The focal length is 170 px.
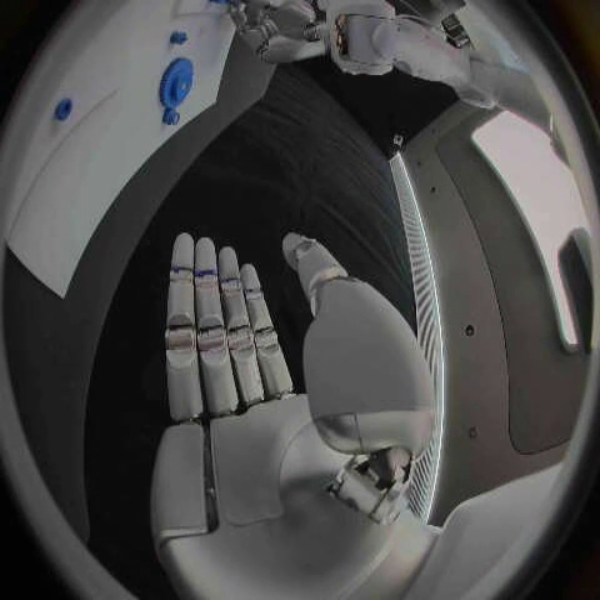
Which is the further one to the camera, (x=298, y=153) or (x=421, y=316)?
(x=421, y=316)

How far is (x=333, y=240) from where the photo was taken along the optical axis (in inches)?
35.80

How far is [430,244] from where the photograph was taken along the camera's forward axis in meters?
1.471

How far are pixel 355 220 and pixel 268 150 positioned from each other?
0.700 meters

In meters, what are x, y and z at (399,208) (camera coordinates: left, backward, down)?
(-1.415, -1.896, -0.986)

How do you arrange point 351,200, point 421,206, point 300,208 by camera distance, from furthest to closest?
1. point 421,206
2. point 351,200
3. point 300,208

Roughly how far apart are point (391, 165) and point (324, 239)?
258.6 cm

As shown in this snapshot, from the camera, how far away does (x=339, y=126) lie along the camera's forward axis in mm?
1427

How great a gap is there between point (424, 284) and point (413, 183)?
49.77 inches

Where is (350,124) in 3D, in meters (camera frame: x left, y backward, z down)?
(-0.728, -1.683, -1.847)

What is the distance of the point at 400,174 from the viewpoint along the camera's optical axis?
2.049 metres

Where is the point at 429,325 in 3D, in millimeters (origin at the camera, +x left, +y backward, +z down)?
(-1304, -1312, 214)

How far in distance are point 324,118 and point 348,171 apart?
0.605 m

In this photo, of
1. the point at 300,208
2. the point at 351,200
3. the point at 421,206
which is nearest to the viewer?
the point at 300,208

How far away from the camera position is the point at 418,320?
1337 mm

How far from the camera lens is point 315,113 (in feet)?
3.986

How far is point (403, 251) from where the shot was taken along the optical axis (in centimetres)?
155.5

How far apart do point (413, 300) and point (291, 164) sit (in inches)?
58.88

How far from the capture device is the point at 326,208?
0.946 m

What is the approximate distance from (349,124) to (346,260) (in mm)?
1837

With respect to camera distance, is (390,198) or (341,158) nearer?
(341,158)

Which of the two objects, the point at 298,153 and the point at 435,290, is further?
the point at 435,290

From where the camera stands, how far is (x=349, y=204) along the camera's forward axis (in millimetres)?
1110
